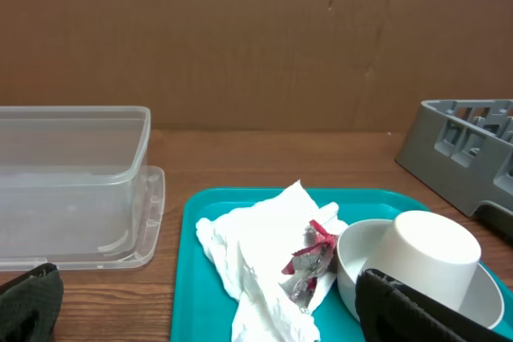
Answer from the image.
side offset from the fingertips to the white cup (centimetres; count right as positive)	15
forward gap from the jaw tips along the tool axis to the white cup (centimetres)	10
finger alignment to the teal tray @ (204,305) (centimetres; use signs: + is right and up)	(-1, -15)
